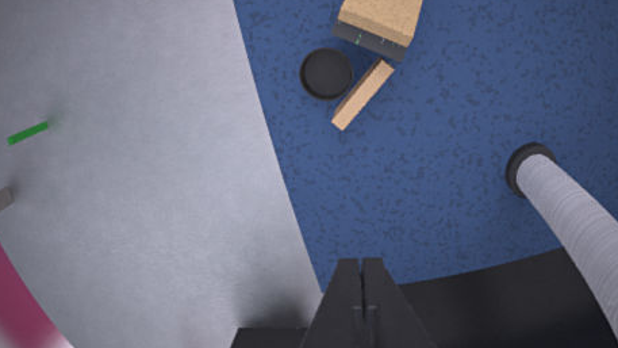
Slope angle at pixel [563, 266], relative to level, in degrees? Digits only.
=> 90
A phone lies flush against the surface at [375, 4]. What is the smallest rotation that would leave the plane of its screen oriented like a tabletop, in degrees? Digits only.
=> 43
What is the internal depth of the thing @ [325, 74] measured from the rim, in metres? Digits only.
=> 0.021
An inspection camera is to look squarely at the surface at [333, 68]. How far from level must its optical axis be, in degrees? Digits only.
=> 90
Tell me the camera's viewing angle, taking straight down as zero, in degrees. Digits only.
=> 27
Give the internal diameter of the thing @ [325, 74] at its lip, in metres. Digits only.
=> 0.067
